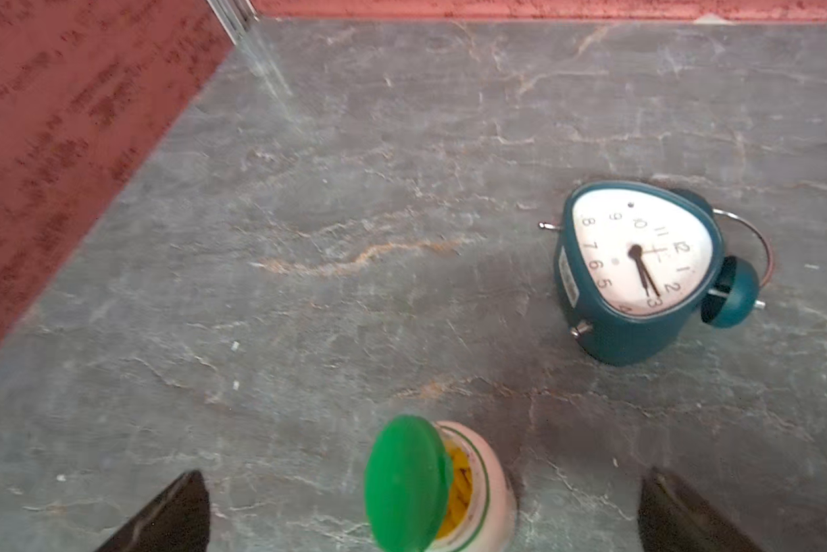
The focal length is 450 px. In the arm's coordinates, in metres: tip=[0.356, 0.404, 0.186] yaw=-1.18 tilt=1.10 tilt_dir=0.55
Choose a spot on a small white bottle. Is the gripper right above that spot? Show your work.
Small white bottle: pixel (481, 528)
Going straight down, the gripper lands at: (474, 528)
Error right in the image ≈ 0.001 m
Error up in the image ≈ 0.001 m
Image right, in the arm's axes = (cos(yaw), sin(yaw)) = (cos(-1.18), sin(-1.18)) = (0.381, -0.925)
Image up, in the arm's axes = (-sin(yaw), cos(yaw)) = (0.925, 0.381)
Move = error right × image right + error up × image up = 0.001 × (0.381, -0.925) + 0.001 × (0.925, 0.381) = (0.001, -0.001) m
New position = tip + move = (0.356, 0.404) + (0.001, -0.001) = (0.357, 0.403) m
Length of the move = √(0.001² + (-0.001)²) = 0.001 m
Lined up (within 0.02 m)? 0.001 < 0.02, so yes
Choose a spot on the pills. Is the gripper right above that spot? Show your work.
Pills: pixel (457, 495)
Going straight down, the gripper lands at: (474, 528)
Error right in the image ≈ -0.002 m
Error up in the image ≈ 0.007 m
Image right, in the arm's axes = (cos(yaw), sin(yaw)) = (cos(-1.18), sin(-1.18)) = (0.381, -0.925)
Image up, in the arm's axes = (-sin(yaw), cos(yaw)) = (0.925, 0.381)
Move = error right × image right + error up × image up = -0.002 × (0.381, -0.925) + 0.007 × (0.925, 0.381) = (0.006, 0.005) m
New position = tip + move = (0.356, 0.404) + (0.006, 0.005) = (0.362, 0.409) m
Length of the move = √(0.006² + 0.005²) = 0.008 m
Lined up (within 0.02 m)? 0.008 < 0.02, so yes
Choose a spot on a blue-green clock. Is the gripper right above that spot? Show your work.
Blue-green clock: pixel (638, 272)
Going straight down, the gripper lands at: (474, 528)
Error right in the image ≈ 0.087 m
Error up in the image ≈ 0.108 m
Image right, in the arm's axes = (cos(yaw), sin(yaw)) = (cos(-1.18), sin(-1.18)) = (0.381, -0.925)
Image up, in the arm's axes = (-sin(yaw), cos(yaw)) = (0.925, 0.381)
Move = error right × image right + error up × image up = 0.087 × (0.381, -0.925) + 0.108 × (0.925, 0.381) = (0.133, -0.039) m
New position = tip + move = (0.356, 0.404) + (0.133, -0.039) = (0.489, 0.365) m
Length of the move = √(0.133² + (-0.039)²) = 0.139 m
Lined up (within 0.02 m)? 0.139 ≥ 0.02, so no
